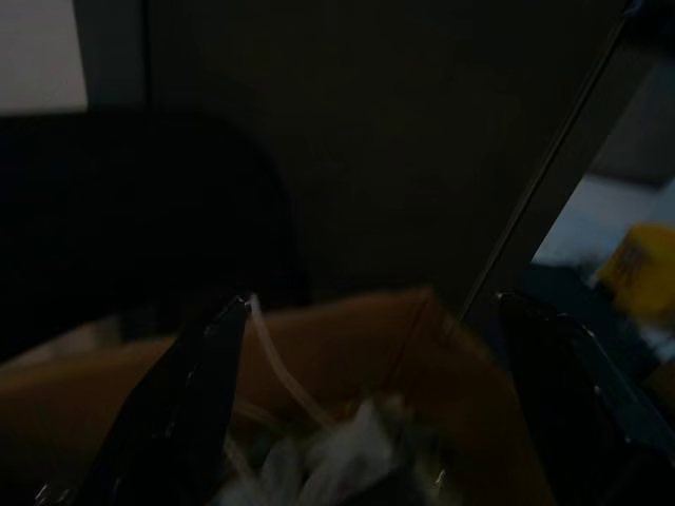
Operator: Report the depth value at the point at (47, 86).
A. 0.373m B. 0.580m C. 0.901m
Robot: A.
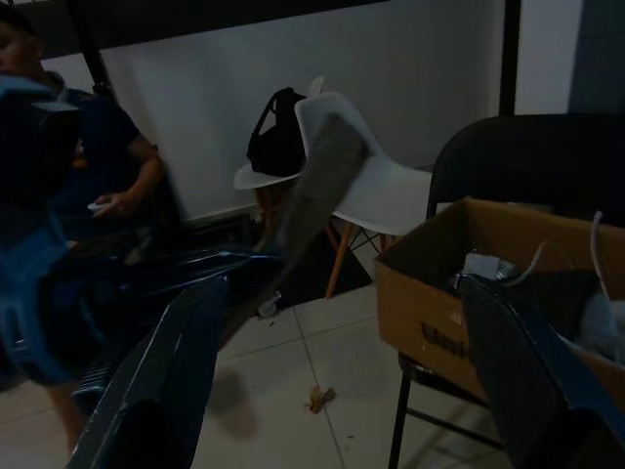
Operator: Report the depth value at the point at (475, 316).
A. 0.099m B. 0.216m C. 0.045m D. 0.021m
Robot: A.
